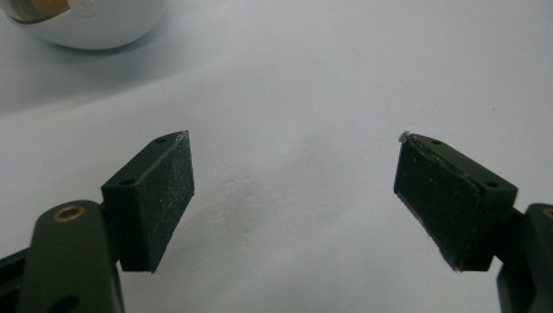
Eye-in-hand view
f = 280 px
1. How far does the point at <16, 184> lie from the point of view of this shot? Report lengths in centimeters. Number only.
12.3
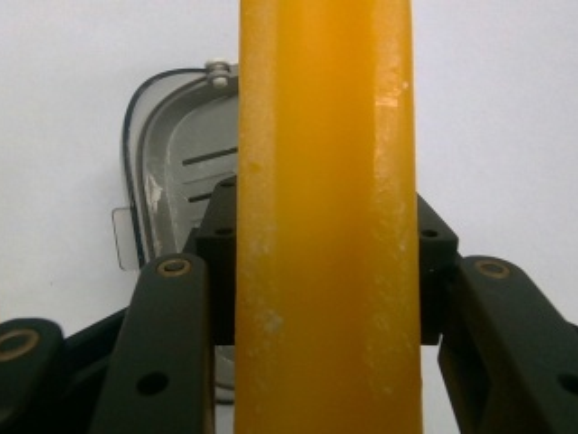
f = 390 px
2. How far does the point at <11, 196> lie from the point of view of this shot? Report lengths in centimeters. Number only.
17.8
